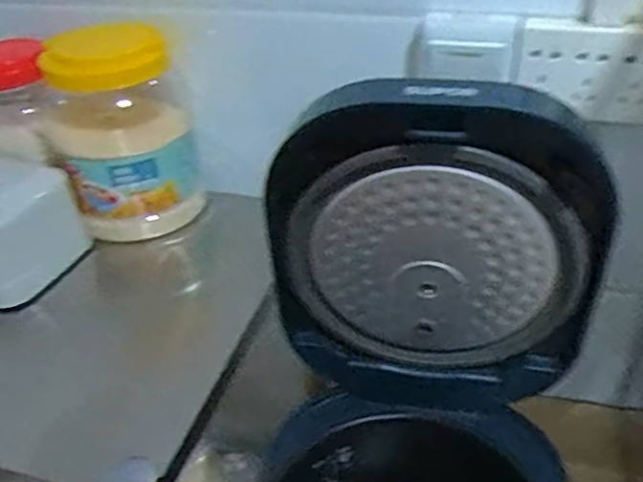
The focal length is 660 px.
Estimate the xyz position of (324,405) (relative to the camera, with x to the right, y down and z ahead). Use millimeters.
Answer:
(3, 153, 618)

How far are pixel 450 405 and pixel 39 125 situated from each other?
50.6cm

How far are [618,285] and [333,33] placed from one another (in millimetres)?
387

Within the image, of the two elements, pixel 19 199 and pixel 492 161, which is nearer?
pixel 492 161

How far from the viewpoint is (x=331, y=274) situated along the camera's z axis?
545 millimetres

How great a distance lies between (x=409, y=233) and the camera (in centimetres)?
50.5

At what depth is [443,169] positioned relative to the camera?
0.461m

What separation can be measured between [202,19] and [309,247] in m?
0.352

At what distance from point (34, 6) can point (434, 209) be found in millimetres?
487

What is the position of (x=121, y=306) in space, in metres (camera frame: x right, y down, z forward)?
(-0.187, 0.061, 0.619)

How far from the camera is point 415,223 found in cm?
49.8

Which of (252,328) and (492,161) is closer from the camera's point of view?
(492,161)

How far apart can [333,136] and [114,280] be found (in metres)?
0.311

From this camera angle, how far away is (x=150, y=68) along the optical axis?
61.3 cm

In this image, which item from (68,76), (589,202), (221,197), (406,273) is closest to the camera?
(589,202)

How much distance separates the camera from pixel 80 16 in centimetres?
71.5

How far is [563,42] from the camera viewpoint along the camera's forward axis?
57.3cm

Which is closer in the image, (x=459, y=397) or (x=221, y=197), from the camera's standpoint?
(x=459, y=397)

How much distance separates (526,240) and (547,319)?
8.5cm

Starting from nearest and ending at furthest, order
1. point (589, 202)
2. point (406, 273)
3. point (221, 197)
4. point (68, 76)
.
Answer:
1. point (589, 202)
2. point (406, 273)
3. point (68, 76)
4. point (221, 197)

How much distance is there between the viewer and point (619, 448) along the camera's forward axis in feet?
2.584

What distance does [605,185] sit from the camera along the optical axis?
17.37 inches

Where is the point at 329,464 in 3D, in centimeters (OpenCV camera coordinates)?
(0.7, 20.2, 59.8)
